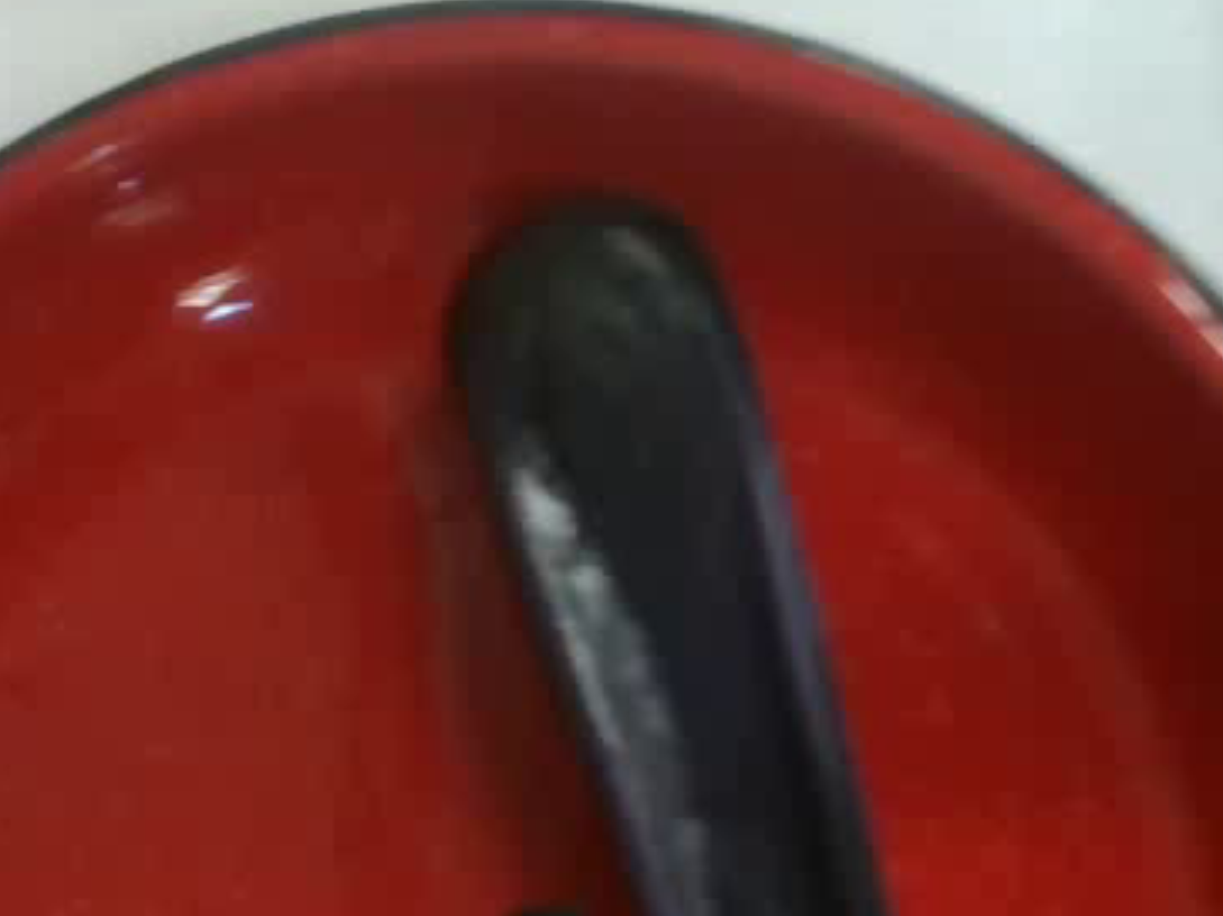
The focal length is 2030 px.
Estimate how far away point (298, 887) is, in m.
0.285
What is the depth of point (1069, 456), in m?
0.271
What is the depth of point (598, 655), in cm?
25.0
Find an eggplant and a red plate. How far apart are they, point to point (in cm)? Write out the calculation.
Eggplant: pixel (685, 708), depth ≈ 24.8 cm
Red plate: pixel (11, 742), depth ≈ 29.0 cm
Gap across the image ≈ 9.6 cm
Depth gap = 29.0 − 24.8 = 4.2 cm
Total distance = √(gap across the image² + depth gap²) = √(9.6² + 4.2²) = 10.5 cm
